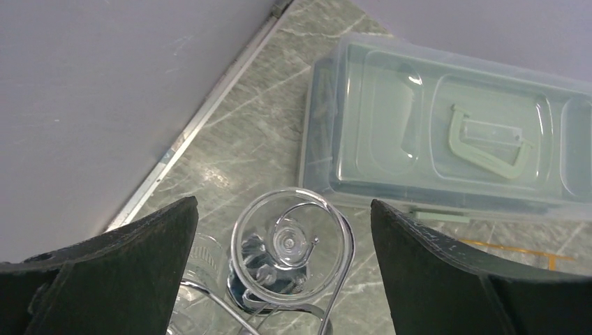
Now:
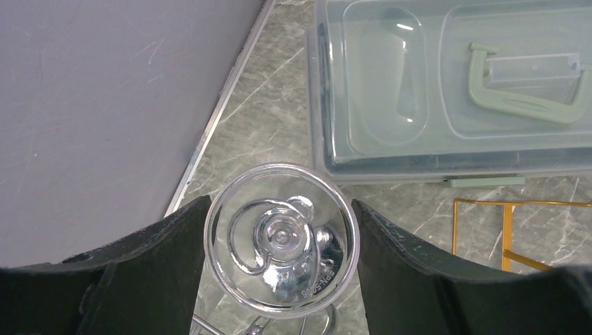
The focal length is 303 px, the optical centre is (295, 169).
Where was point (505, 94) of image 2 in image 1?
[473, 149]
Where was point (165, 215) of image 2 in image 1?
[126, 211]
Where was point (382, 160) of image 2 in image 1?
[378, 185]
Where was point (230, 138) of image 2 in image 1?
[213, 143]
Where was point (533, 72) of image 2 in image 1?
[492, 136]
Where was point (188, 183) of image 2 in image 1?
[159, 181]
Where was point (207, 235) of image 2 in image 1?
moved
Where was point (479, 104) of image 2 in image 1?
[455, 153]
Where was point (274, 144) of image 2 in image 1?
[255, 157]
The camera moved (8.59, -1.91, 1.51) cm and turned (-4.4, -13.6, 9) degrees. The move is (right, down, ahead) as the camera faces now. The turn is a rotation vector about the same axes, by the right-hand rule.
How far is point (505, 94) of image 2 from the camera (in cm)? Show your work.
In image 1: (473, 149)
Lens distortion: small
Corrected for the turn = (473, 149) rotated by (4.4, 13.6, -9) degrees = (582, 79)
Shift in x = 582 - 505 = 77 px
Pixels from centre = 582 - 295 = 287 px
Depth = (focal length * move right - pixels from centre * move ahead) / shift = (303 * 8.59 - 287 * 1.51) / 77 = (2602.77 - 433.37) / 77 = 2169.4 / 77 = 28.2 cm
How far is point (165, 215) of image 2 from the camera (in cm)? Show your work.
In image 1: (126, 211)
Lens distortion: small
Corrected for the turn = (126, 211) rotated by (4.4, 13.6, -9) degrees = (217, 203)
Shift in x = 217 - 165 = 52 px
Pixels from centre = 217 - 295 = -78 px
Depth = (focal length * move right - pixels from centre * move ahead) / shift = (303 * 8.59 - (-78) * 1.51) / 52 = (2602.77 - (-117.78)) / 52 = 2720.55 / 52 = 52.3 cm
